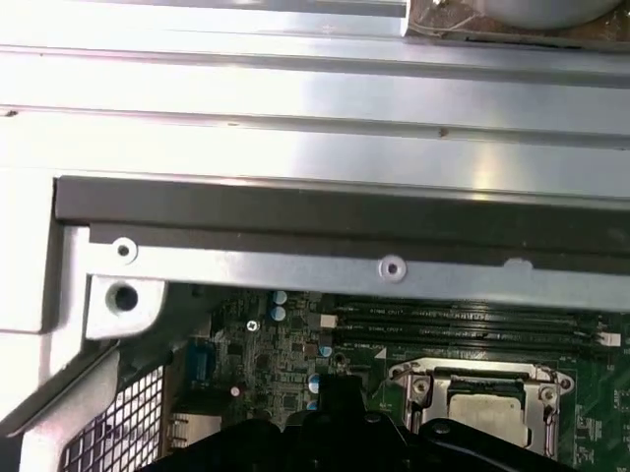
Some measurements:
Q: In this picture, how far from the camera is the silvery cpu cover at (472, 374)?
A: 21.3 centimetres
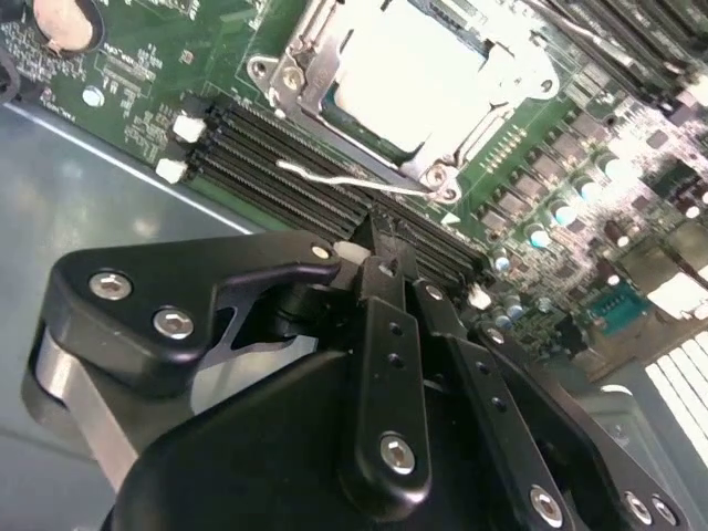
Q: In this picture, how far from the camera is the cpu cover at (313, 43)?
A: 15.5 centimetres
